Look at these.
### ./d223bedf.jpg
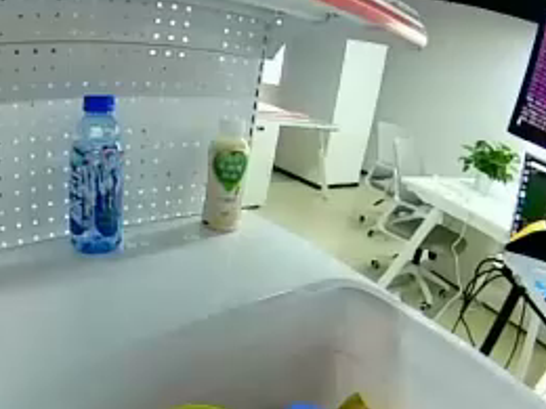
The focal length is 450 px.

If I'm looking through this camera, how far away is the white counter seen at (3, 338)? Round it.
14 inches
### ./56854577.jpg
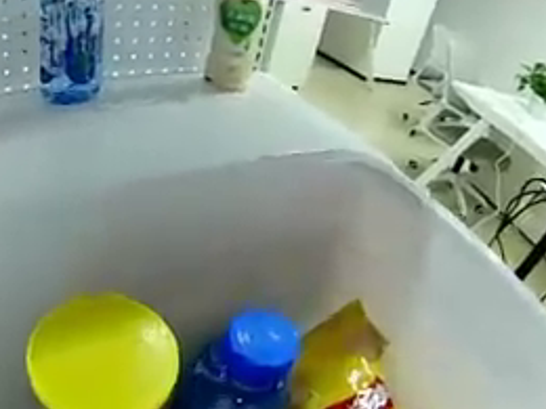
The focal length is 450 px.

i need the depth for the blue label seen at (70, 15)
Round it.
16 inches
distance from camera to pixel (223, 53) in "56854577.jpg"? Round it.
22 inches
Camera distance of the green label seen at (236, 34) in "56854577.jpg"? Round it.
21 inches
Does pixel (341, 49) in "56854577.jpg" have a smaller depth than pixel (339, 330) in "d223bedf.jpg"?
no
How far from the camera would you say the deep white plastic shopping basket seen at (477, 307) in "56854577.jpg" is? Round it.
12 inches
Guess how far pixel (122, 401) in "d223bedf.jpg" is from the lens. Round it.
11 inches
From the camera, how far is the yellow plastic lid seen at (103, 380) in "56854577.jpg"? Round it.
7 inches
